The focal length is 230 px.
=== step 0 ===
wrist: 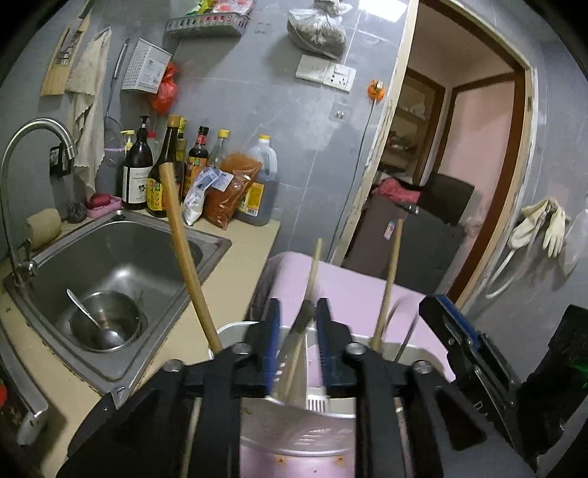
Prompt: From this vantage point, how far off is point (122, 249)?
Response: 45.4 cm

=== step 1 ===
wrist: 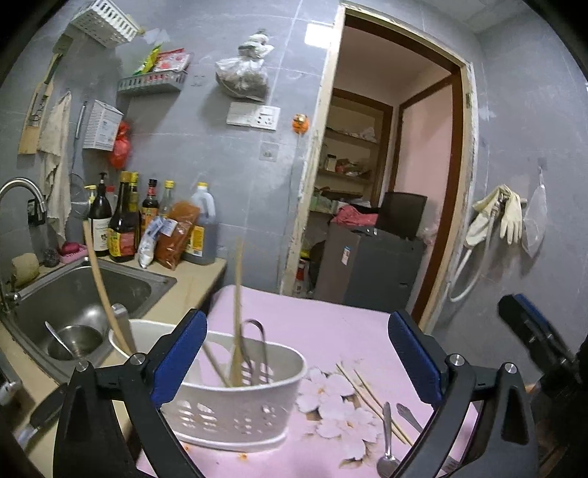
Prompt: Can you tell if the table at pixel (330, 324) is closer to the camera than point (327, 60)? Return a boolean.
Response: true

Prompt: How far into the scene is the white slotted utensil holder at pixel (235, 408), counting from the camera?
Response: 14.6 cm

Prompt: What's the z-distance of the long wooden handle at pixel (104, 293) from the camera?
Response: 15.2 cm

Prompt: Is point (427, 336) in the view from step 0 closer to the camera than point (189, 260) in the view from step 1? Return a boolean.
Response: true

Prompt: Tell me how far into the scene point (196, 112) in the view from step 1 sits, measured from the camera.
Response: 62.5 cm

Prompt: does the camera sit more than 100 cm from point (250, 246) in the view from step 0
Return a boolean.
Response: false

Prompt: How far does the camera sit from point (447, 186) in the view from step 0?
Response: 120.7 cm

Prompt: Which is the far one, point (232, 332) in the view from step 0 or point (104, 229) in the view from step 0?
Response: point (104, 229) in the view from step 0

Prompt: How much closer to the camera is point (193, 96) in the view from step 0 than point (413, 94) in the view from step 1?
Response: 83.7 cm

